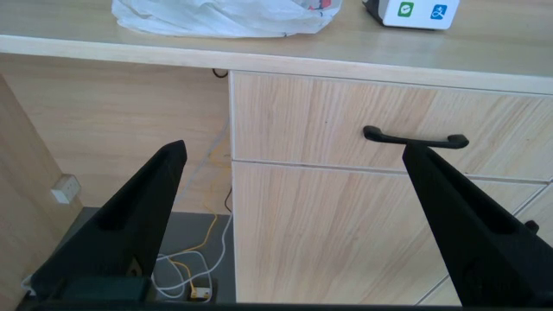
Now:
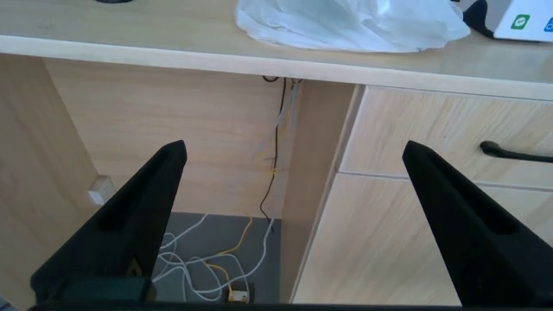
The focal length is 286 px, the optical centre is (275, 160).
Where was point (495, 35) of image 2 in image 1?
[384, 23]
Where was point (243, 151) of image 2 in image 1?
[202, 148]
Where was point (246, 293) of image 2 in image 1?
[209, 289]
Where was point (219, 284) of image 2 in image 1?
[181, 281]
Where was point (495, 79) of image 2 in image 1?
[354, 62]
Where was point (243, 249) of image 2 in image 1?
[207, 246]
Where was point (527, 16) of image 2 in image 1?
[411, 4]
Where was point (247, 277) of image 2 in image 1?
[210, 274]
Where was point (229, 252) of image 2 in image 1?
[195, 249]
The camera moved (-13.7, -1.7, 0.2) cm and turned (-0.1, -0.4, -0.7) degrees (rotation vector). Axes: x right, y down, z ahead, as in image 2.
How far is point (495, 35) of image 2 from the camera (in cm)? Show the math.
Match in image 1: (384, 23)
Lens distortion: small
Without the rotation = (384, 23) rotated by (0.1, 0.4, 0.7) degrees = (388, 23)
Parallax in x = 388 - 495 = -107 px
Pixels from centre = 388 - 275 = 113 px
Depth = (focal length * move right - pixels from centre * move ahead) / parallax = (286 * (-13.7) - 113 * 0.2) / (-107) = (-3918.2 - 22.6) / (-107) = -3940.8 / (-107) = 36.8 cm
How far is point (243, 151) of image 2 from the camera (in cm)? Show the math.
Match in image 1: (202, 148)
Lens distortion: small
Without the rotation = (202, 148) rotated by (0.1, 0.4, 0.7) degrees = (204, 147)
Parallax in x = 204 - 243 = -39 px
Pixels from centre = 204 - 275 = -71 px
Depth = (focal length * move right - pixels from centre * move ahead) / parallax = (286 * (-13.7) - (-71) * 0.2) / (-39) = (-3918.2 - (-14.2)) / (-39) = -3904 / (-39) = 100.1 cm
